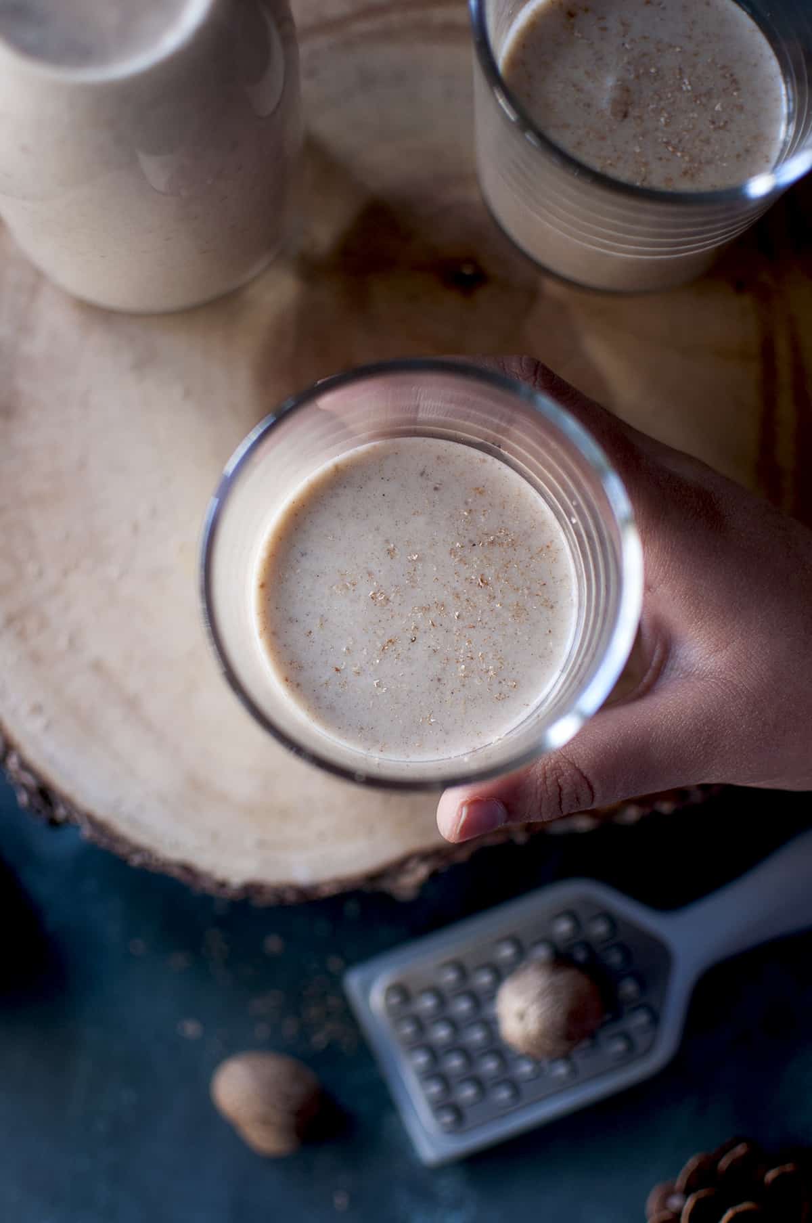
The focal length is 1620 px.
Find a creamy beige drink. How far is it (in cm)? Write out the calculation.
Pixel: (415, 598)
Endpoints: (378, 754), (454, 442)
Apparent size = √((454 − 378)² + (754 − 442)²) = 321 px
True size ≈ 6.2 cm
Distance = focal length × true size ÷ apparent size = 1620 × 6.2 ÷ 321 = 31.3 cm
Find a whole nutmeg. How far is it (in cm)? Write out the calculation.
Pixel: (266, 1100)
Endpoints: (220, 1063), (304, 1130)
Apparent size = √((304 − 220)² + (1130 − 1063)²) = 107 px
True size ≈ 2.8 cm
Distance = focal length × true size ÷ apparent size = 1620 × 2.8 ÷ 107 = 42.4 cm
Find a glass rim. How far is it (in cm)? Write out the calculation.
Pixel: (592, 680)
Endpoints: (210, 500), (636, 633)
Apparent size = √((636 − 210)² + (633 − 500)²) = 446 px
True size ≈ 7.7 cm
Distance = focal length × true size ÷ apparent size = 1620 × 7.7 ÷ 446 = 28.0 cm
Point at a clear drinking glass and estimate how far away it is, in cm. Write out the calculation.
Pixel: (448, 419)
Endpoints: (209, 515), (639, 574)
Apparent size = √((639 − 209)² + (574 − 515)²) = 434 px
True size ≈ 8.0 cm
Distance = focal length × true size ÷ apparent size = 1620 × 8.0 ÷ 434 = 29.9 cm
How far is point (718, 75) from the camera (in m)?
0.342
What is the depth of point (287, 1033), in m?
0.429
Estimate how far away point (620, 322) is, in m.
0.354
